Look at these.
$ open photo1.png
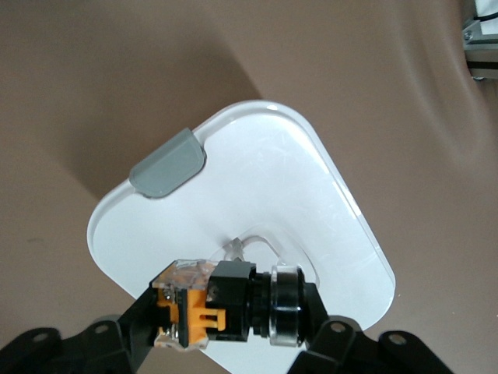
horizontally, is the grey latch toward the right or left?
left
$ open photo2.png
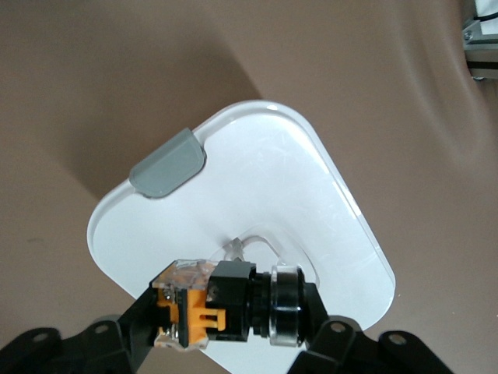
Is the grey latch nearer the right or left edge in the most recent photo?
left
